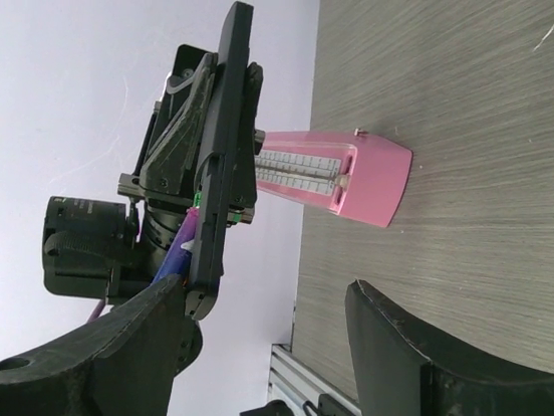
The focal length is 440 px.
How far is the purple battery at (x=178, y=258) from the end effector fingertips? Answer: 3.4 centimetres.
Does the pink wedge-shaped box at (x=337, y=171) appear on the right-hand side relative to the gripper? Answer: Yes.
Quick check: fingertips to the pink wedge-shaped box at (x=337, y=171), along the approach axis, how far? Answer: 28.1 centimetres.
